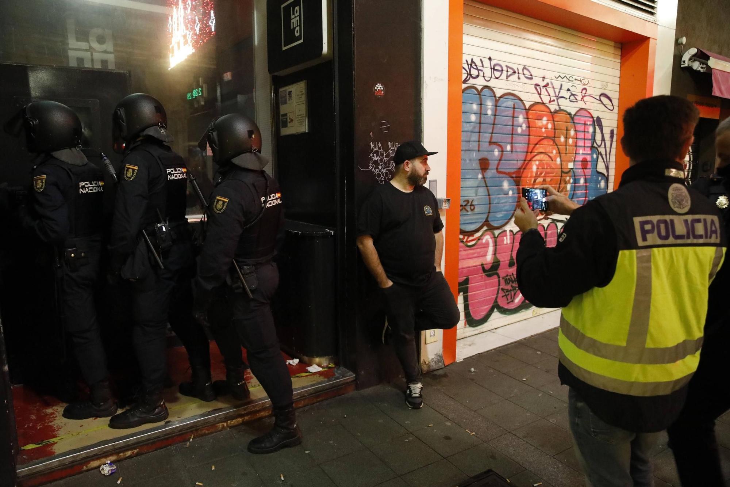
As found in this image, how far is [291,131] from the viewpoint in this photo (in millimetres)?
4605

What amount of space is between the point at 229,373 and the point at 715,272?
3.11m

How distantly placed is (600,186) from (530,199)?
191 inches

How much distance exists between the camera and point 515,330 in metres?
5.59

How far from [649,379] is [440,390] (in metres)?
2.53

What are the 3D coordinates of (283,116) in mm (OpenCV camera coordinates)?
(-792, -1227, 4715)

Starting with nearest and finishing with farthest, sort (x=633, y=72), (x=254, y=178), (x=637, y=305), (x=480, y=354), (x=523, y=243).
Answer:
(x=637, y=305)
(x=523, y=243)
(x=254, y=178)
(x=480, y=354)
(x=633, y=72)

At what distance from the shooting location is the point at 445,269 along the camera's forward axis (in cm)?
462

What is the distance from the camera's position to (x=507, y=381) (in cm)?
445

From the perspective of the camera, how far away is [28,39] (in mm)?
3861

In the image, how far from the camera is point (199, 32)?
460cm

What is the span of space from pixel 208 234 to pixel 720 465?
3000mm

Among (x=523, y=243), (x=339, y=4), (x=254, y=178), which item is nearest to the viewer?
(x=523, y=243)

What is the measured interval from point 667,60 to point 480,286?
14.2 ft

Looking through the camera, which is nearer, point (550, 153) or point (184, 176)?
point (184, 176)

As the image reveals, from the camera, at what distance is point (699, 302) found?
6.25 ft

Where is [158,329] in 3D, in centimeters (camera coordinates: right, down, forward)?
(-143, 60, 337)

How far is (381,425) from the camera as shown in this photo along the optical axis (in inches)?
143

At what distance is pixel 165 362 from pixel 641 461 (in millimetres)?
2921

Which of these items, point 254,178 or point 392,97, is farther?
point 392,97

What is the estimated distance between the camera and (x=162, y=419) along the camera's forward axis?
3391 mm

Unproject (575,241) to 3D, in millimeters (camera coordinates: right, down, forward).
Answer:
(794, -7, 1841)
